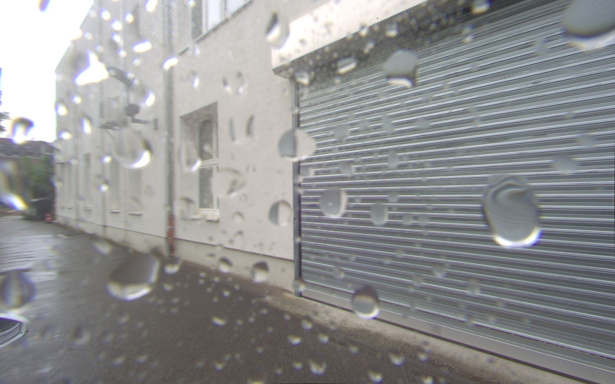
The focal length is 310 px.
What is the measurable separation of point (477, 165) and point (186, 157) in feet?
21.3

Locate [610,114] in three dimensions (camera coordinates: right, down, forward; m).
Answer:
(2.31, -0.61, 2.40)

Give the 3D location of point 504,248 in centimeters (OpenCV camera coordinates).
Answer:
(179, 44, 286)

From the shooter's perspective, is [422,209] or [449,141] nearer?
[449,141]

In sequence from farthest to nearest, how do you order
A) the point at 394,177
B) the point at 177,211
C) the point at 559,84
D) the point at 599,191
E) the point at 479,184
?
the point at 177,211 → the point at 394,177 → the point at 479,184 → the point at 559,84 → the point at 599,191

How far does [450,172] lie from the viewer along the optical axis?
3.19 meters

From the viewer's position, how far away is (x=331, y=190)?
4280mm

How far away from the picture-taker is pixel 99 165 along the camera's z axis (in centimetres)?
1177

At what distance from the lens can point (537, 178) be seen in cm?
272

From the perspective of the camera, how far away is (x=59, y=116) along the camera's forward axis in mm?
18379

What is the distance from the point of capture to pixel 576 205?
251cm

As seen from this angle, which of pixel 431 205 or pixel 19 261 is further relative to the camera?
pixel 19 261

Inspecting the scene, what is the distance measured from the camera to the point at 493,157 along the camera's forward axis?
296cm

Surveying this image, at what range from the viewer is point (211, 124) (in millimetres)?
7821

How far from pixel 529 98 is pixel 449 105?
2.22 ft

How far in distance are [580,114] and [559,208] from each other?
74cm

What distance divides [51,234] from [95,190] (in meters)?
2.48

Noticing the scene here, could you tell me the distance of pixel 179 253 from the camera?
7686mm

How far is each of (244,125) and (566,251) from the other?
4772mm

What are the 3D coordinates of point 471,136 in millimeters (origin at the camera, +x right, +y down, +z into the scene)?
(1592, -570, 3051)

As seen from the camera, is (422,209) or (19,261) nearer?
(422,209)

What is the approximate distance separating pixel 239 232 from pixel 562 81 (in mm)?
4894

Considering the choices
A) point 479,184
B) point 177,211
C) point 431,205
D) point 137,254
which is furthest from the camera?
point 137,254
